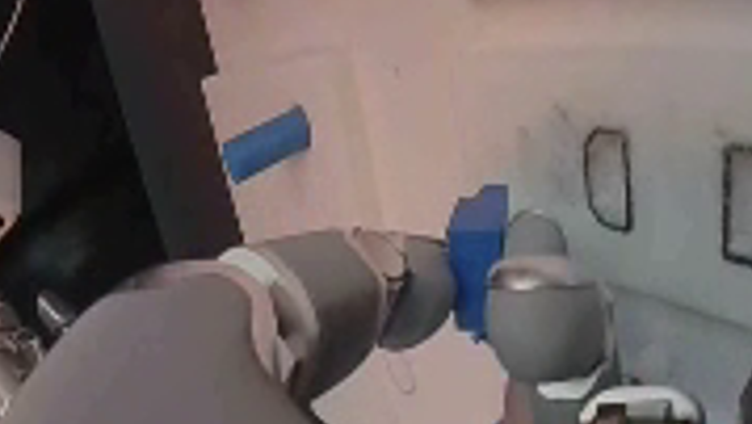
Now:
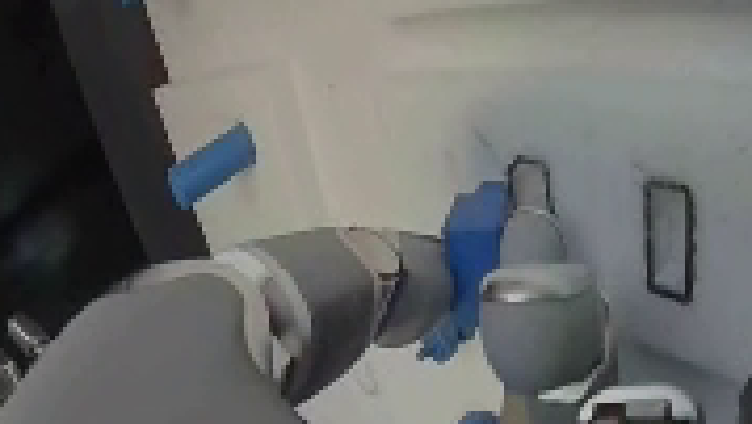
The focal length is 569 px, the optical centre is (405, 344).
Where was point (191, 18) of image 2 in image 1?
[251, 4]
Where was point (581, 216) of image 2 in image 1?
[656, 185]
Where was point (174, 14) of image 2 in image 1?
[232, 1]
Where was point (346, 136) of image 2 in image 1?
[410, 119]
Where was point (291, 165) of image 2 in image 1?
[345, 147]
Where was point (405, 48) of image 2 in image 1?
[482, 27]
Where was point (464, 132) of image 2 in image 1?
[543, 106]
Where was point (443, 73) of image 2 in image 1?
[523, 48]
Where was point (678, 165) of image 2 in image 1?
out of view
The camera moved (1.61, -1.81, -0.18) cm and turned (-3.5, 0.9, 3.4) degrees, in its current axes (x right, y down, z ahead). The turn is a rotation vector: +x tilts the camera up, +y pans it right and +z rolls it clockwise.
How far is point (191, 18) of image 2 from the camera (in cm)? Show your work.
In image 1: (251, 4)
Lens distortion: too large to triangulate
Depth: about 25.4 cm
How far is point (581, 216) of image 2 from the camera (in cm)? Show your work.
In image 1: (656, 185)
Lens distortion: too large to triangulate
Depth: about 13.1 cm
